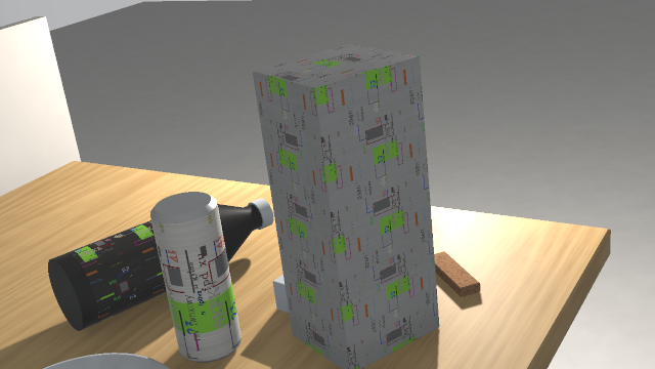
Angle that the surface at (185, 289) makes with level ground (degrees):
90
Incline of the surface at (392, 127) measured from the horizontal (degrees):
90
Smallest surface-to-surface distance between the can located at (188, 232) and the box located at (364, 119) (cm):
4
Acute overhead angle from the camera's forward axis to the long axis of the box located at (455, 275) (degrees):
16
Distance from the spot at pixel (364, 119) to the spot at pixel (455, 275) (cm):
22
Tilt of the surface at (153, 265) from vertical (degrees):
16
